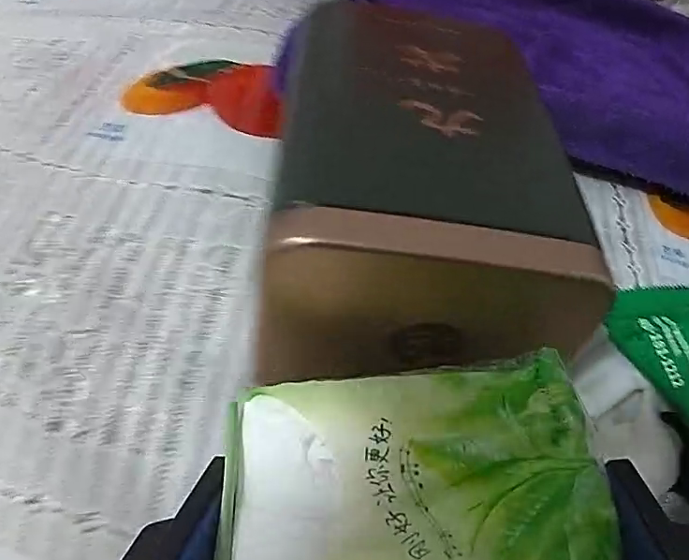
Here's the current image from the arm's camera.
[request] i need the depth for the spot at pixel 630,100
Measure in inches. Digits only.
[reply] 11.9
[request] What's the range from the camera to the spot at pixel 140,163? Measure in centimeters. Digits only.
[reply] 20.6
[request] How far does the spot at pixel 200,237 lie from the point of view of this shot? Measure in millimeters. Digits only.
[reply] 187
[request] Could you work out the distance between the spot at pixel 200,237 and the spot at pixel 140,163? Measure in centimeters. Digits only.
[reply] 4.7
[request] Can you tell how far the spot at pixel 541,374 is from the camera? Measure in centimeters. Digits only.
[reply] 11.2
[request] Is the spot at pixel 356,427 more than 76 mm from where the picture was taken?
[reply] Yes.
